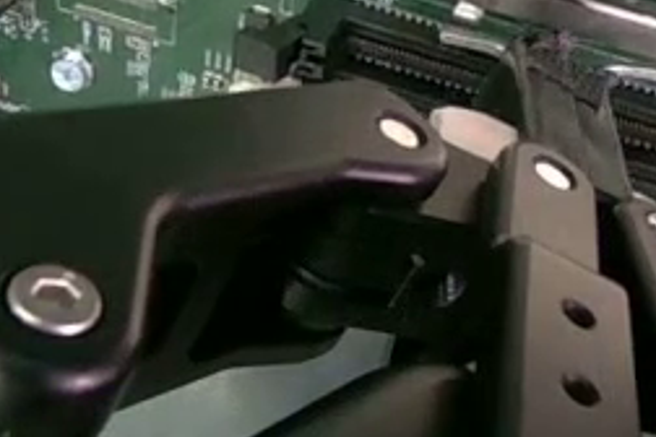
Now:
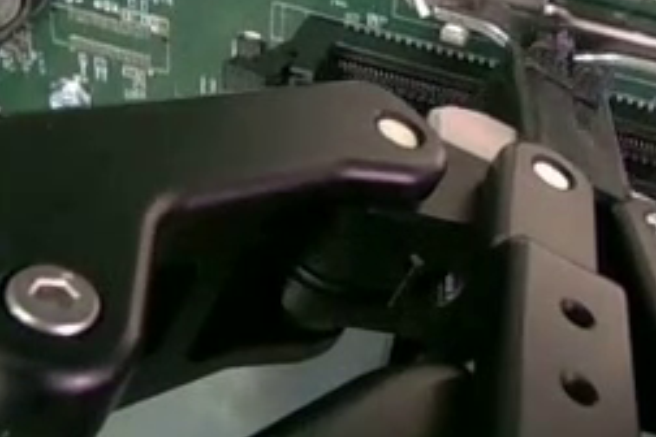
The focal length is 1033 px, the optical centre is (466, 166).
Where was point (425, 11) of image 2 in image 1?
out of view
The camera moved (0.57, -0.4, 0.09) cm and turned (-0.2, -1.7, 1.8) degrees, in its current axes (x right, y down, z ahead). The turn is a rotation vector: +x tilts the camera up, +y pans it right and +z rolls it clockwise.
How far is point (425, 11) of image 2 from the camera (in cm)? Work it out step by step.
In image 1: out of view, so can't triangulate
Depth by eye: about 14.4 cm
